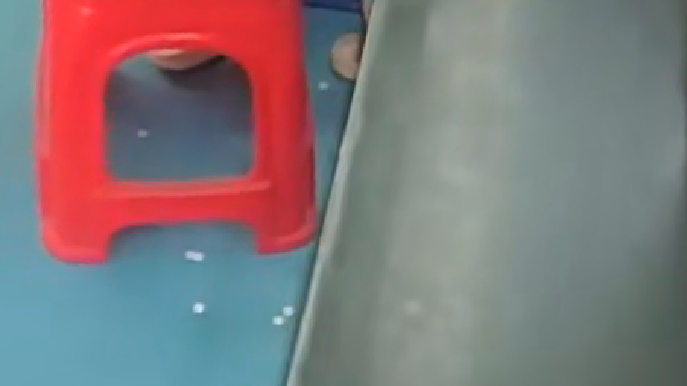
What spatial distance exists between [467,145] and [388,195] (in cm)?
8.6

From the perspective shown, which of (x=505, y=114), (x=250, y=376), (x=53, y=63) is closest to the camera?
(x=505, y=114)

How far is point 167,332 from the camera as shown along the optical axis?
5.081 ft

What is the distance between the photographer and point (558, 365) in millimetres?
722

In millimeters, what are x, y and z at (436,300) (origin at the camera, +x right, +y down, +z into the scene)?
(63, 72, 742)

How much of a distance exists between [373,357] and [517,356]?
0.322ft

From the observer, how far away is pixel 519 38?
0.933 metres

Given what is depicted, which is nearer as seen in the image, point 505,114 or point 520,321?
point 520,321

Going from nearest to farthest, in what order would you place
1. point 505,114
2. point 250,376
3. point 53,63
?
point 505,114 < point 53,63 < point 250,376

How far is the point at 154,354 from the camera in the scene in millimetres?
1548

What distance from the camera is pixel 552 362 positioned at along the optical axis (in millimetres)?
723

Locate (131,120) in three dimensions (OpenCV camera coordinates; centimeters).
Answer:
(-31.0, -10.6, 164.4)

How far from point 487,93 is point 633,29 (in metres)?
0.188

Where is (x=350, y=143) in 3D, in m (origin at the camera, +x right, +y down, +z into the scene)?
(0.005, -0.035, 0.785)

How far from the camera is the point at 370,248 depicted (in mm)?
747

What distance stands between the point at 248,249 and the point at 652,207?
0.788m

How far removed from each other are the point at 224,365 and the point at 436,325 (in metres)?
0.818

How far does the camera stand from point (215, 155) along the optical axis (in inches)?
66.09

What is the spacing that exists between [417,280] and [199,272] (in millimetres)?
839

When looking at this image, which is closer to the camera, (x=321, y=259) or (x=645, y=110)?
(x=321, y=259)

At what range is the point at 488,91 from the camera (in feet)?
2.758

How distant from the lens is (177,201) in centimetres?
142.7

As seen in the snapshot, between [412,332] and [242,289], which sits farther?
[242,289]
